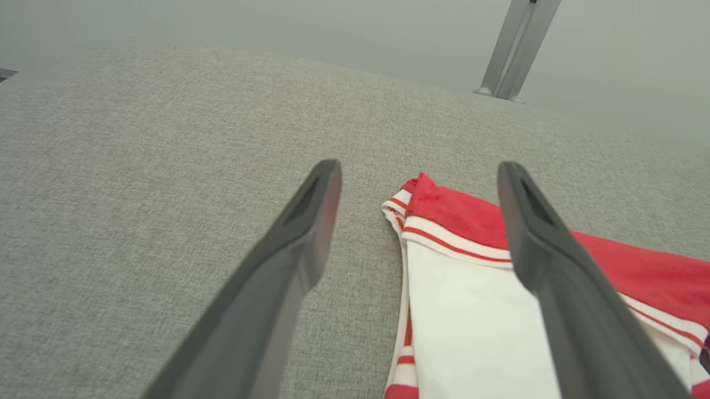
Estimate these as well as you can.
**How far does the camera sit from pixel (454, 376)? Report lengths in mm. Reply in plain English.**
Measured from the camera, pixel (454, 376) is 172 millimetres away.

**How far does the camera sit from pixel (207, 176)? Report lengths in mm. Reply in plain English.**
From the viewpoint of this photo, pixel (207, 176) is 261 millimetres away.

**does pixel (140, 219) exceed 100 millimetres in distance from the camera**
Yes

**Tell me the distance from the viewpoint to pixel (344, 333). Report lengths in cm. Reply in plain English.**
The depth of pixel (344, 333) is 20 centimetres.

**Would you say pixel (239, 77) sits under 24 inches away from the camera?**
Yes

